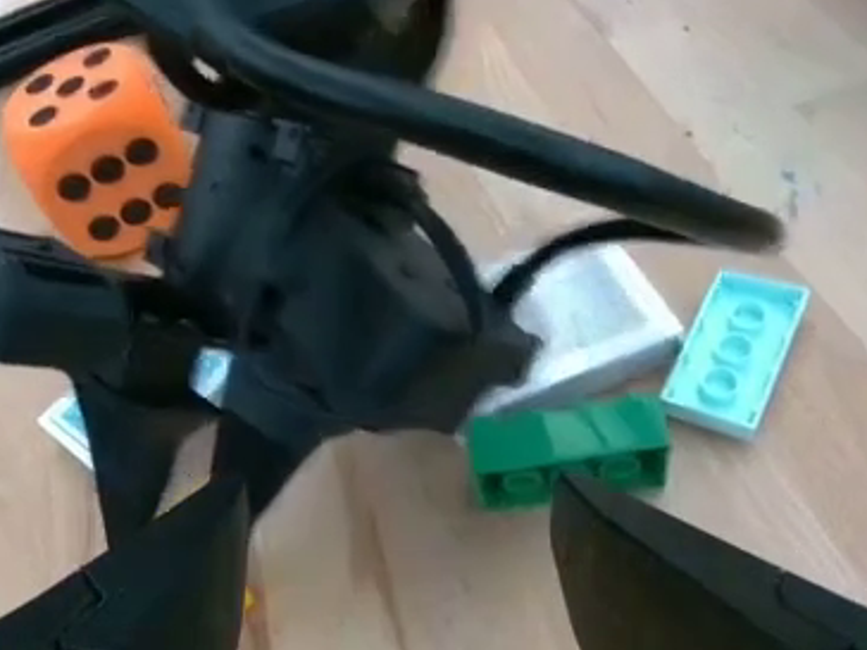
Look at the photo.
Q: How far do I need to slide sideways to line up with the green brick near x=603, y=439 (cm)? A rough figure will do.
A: 8 right
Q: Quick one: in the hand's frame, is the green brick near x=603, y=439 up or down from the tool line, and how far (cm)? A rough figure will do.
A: 5 down
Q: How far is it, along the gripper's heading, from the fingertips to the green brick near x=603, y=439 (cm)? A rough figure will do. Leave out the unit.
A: 13
